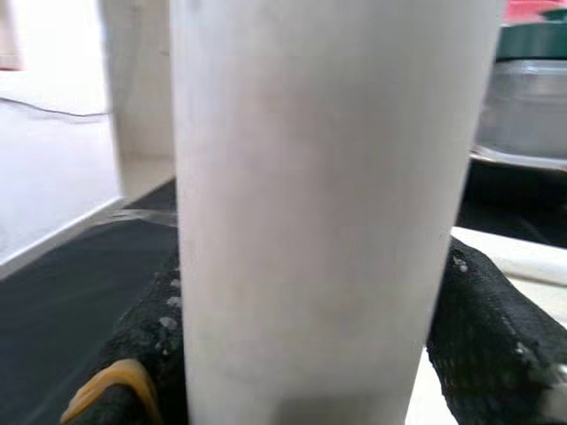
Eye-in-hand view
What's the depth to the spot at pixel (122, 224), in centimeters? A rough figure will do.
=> 48 centimeters
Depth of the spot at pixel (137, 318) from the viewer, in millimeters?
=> 62 millimeters
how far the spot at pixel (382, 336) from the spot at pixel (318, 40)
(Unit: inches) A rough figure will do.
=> 2 inches
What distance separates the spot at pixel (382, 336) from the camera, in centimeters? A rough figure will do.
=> 6 centimeters
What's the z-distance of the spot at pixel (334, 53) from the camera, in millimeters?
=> 46 millimeters
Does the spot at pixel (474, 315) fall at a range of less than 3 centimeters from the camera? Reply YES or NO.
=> NO
